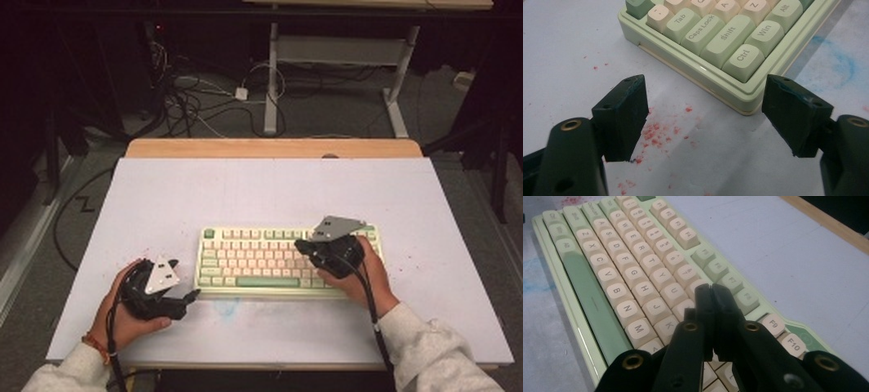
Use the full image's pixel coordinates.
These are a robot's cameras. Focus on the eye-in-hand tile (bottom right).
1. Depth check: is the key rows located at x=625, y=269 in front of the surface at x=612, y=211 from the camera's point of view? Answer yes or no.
Yes
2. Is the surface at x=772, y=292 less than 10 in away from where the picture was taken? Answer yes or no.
Yes
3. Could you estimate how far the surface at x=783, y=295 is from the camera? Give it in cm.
That's 20.1 cm.
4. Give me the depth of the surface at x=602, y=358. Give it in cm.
Estimated at 11.8 cm.
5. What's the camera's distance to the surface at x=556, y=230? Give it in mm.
I'd say 167 mm.
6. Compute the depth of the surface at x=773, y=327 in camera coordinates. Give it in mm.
131 mm.
